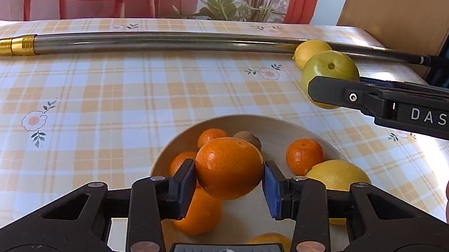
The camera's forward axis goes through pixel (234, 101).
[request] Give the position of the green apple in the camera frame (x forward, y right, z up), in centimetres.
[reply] [20.7, 7.9, 2.7]
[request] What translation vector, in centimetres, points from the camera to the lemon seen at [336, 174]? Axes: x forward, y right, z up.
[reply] [21.3, 8.9, -6.2]
